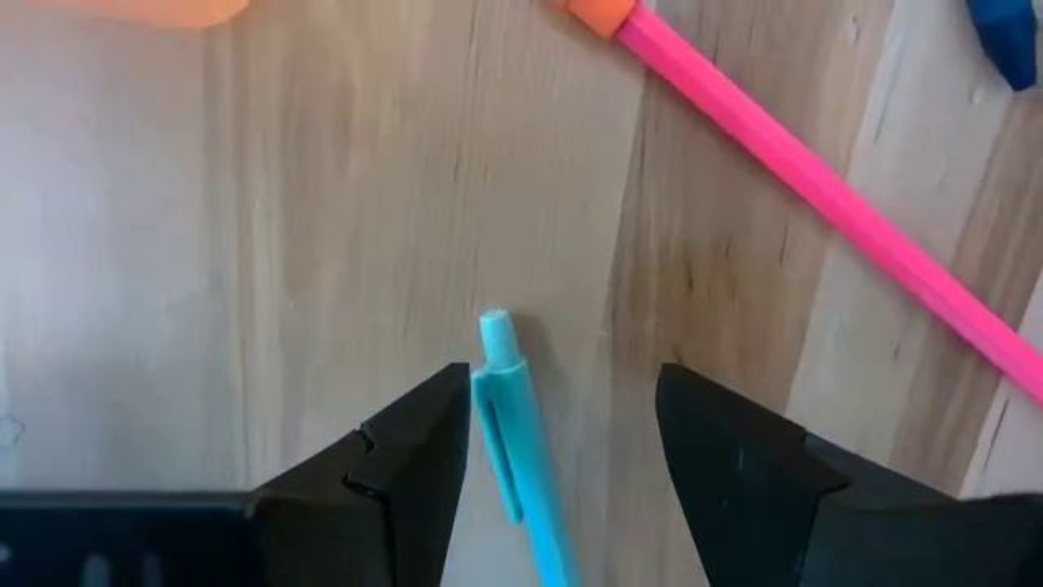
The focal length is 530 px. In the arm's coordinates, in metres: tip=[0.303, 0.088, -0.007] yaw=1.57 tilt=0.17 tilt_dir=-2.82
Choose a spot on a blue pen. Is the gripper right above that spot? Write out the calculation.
Blue pen: at (501, 382)
Going straight down, the gripper lands at: (573, 379)
Gap right in the picture ~ -0.015 m
Gap up in the picture ~ 0.001 m
Picture right, in the arm's axes = (cos(yaw), sin(yaw)) = (cos(1.57), sin(1.57)) = (0.001, 1.000)
Picture up, in the arm's axes = (-sin(yaw), cos(yaw)) = (-1.000, 0.001)
Move = gap right * picture right + gap up * picture up = -0.015 * (0.001, 1.000) + 0.001 * (-1.000, 0.001) = (-0.001, -0.015) m
Goal = tip + move = (0.303, 0.088) + (-0.001, -0.015) = (0.302, 0.073) m
Distance to move = sqrt((-0.001)**2 + (-0.015)**2) = 0.015 m
Lined up (within 0.02 m)? 0.015 < 0.02, so yes
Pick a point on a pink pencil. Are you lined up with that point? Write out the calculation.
Pink pencil: at (924, 278)
Going straight down, the gripper lands at: (573, 379)
Gap right in the picture ~ 0.070 m
Gap up in the picture ~ 0.023 m
Picture right, in the arm's axes = (cos(yaw), sin(yaw)) = (cos(1.57), sin(1.57)) = (0.001, 1.000)
Picture up, in the arm's axes = (-sin(yaw), cos(yaw)) = (-1.000, 0.001)
Move = gap right * picture right + gap up * picture up = 0.070 * (0.001, 1.000) + 0.023 * (-1.000, 0.001) = (-0.023, 0.070) m
Goal = tip + move = (0.303, 0.088) + (-0.023, 0.070) = (0.280, 0.158) m
Distance to move = sqrt((-0.023)**2 + 0.070**2) = 0.074 m
Lined up (within 0.02 m)? 0.074 >= 0.02, so no
